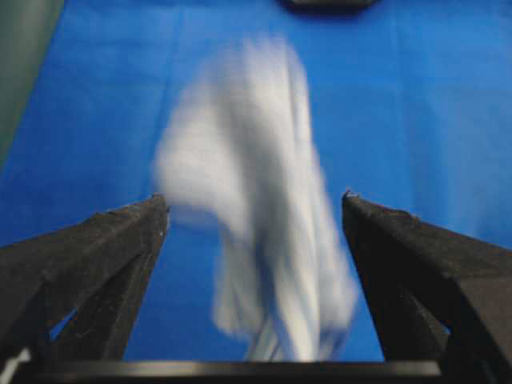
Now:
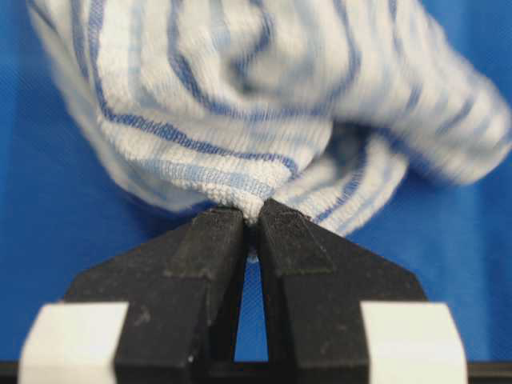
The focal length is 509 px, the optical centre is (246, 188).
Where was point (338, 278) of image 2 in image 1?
on the gripper
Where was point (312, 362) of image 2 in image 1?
on the gripper
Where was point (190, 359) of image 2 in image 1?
on the gripper
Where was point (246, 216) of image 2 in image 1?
moved
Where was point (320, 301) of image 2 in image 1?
on the gripper
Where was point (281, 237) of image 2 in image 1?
on the gripper
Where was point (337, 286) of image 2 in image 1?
on the gripper
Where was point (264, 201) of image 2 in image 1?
moved
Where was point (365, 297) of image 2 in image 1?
on the gripper
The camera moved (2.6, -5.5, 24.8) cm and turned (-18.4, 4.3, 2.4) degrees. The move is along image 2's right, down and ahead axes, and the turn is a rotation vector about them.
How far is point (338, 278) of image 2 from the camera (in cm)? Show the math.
Match in image 1: it moves with the camera, so can't triangulate
Estimated depth ≈ 9.1 cm
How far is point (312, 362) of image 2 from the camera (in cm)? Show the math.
Match in image 1: it moves with the camera, so can't triangulate
Estimated depth ≈ 7.1 cm
